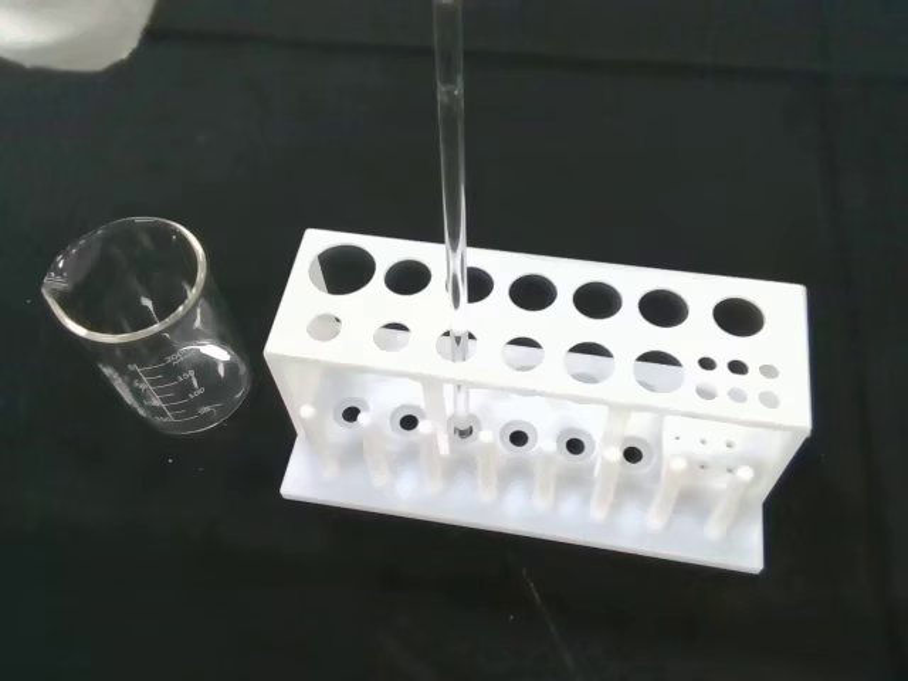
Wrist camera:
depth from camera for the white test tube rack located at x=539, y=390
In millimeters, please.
About 356 mm.
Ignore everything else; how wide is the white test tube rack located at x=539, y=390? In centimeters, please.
About 13.1 cm.
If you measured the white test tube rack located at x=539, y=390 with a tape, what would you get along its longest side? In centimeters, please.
About 22.5 cm.
